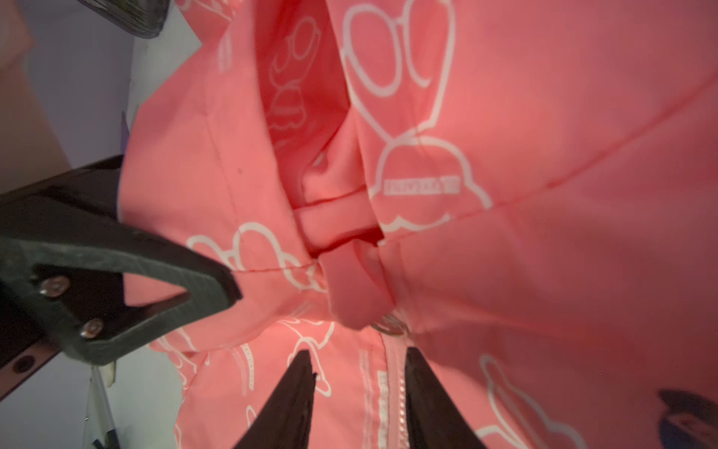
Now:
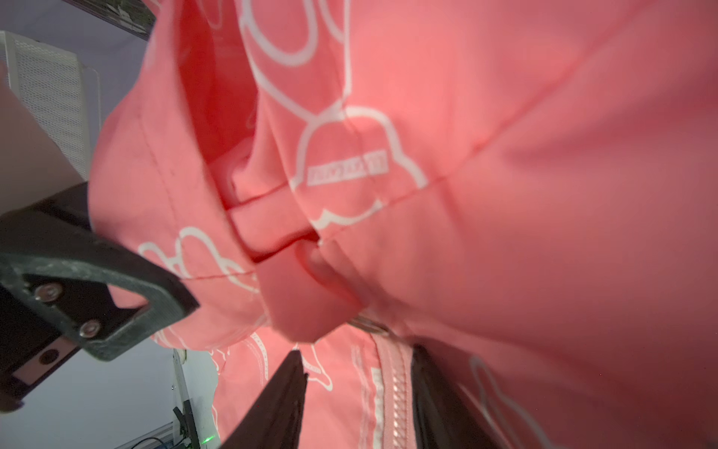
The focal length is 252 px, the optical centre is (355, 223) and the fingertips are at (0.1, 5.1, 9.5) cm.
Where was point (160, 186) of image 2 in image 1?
[221, 182]
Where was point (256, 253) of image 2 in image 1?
[316, 248]
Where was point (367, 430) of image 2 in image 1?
[370, 429]
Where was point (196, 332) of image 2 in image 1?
[220, 328]
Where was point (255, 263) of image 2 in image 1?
[312, 258]
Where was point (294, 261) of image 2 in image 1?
[353, 256]
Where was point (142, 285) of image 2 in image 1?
[192, 276]
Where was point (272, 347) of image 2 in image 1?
[261, 356]
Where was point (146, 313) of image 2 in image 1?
[177, 307]
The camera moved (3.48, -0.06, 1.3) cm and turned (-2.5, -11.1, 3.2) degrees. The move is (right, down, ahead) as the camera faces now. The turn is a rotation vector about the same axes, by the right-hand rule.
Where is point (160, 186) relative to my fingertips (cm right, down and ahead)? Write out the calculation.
Same point in image 1: (221, 182)
Lens distortion: small
Corrected for the turn = (221, 182) rotated by (2.5, 11.1, -3.2) degrees = (276, 180)
Parallax in x = 276 - 160 = 116 px
Pixels from centre = 276 - 355 = -79 px
Depth = (focal length * move right - pixels from centre * move ahead) / parallax = (252 * 3.48 - (-79) * 1.3) / 116 = (876.96 - (-102.7)) / 116 = 979.66 / 116 = 8.4 cm
Right of the camera = (x - centre x) * depth / focal length = (160 - 355) * 8.4 / 252 = -6.5 cm
Down from the camera = (y - centre y) * depth / focal length = (186 - 223) * 8.4 / 252 = -1.2 cm
From the fingertips = (right, down, depth) - fingertips = (-6.5, -1.2, 8.4) - (0.1, 5.1, 9.5) = (-6.6, -6.3, -1.1) cm
Between the fingers? no
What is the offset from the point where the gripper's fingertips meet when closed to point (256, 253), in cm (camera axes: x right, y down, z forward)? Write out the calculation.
Same point in image 1: (316, 248)
Lens distortion: small
Corrected for the turn = (316, 248) rotated by (2.5, 11.1, -3.2) degrees = (366, 237)
Parallax in x = 366 - 256 = 110 px
Pixels from centre = 366 - 355 = 11 px
Depth = (focal length * move right - pixels from centre * move ahead) / parallax = (252 * 3.48 - 11 * 1.3) / 110 = (876.96 - 14.3) / 110 = 862.66 / 110 = 7.8 cm
Right of the camera = (x - centre x) * depth / focal length = (256 - 355) * 7.8 / 252 = -3.1 cm
Down from the camera = (y - centre y) * depth / focal length = (253 - 223) * 7.8 / 252 = 0.9 cm
From the fingertips = (right, down, depth) - fingertips = (-3.1, 0.9, 7.8) - (0.1, 5.1, 9.5) = (-3.2, -4.2, -1.7) cm
Between the fingers? no
